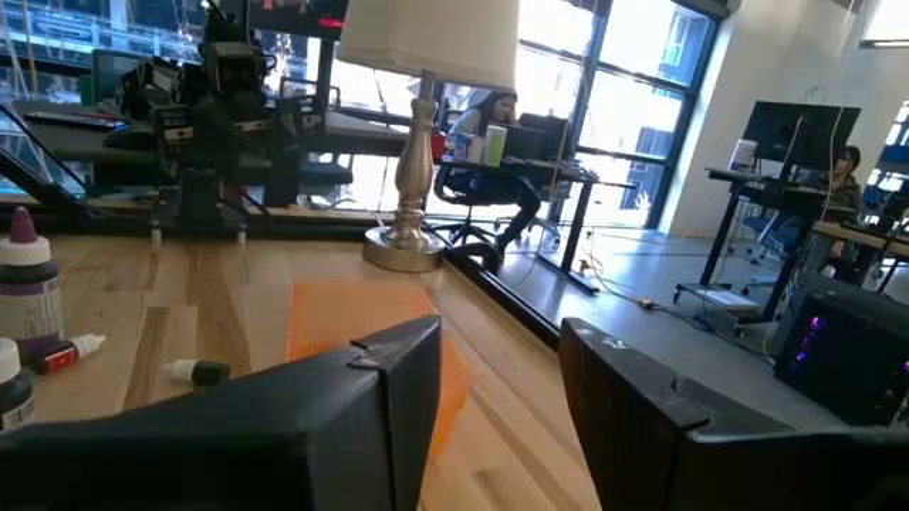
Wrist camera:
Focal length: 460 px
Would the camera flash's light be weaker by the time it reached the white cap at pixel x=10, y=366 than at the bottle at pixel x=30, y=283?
no
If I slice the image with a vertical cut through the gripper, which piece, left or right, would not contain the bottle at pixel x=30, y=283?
right
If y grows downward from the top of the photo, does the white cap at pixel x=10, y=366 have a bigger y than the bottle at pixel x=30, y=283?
yes
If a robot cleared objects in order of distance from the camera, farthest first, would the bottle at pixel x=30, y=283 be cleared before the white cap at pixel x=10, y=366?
yes
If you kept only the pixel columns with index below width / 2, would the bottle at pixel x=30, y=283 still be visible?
yes
